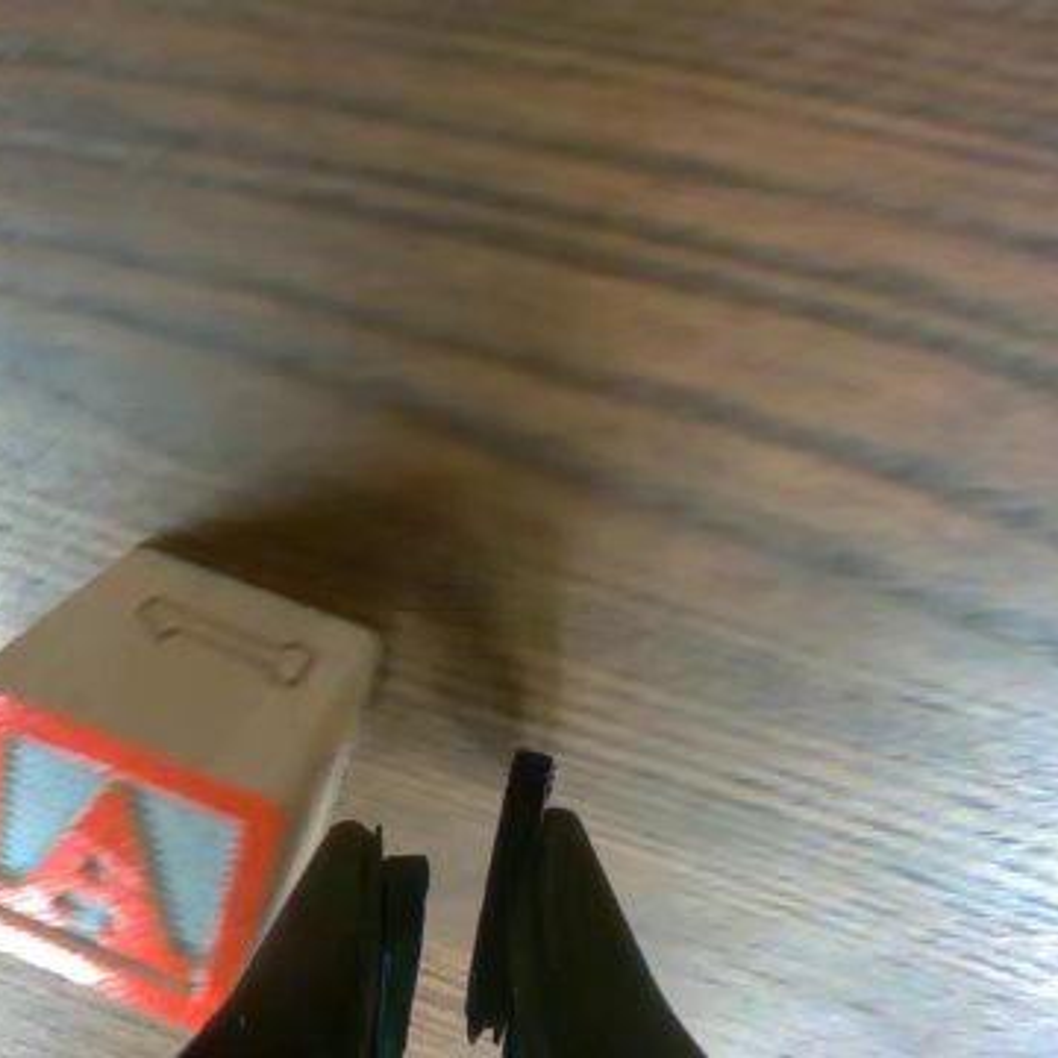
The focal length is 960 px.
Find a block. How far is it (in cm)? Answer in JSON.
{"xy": [157, 718], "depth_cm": 8.3}
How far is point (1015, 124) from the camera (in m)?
0.073
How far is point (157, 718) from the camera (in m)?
0.083
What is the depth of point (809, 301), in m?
0.081
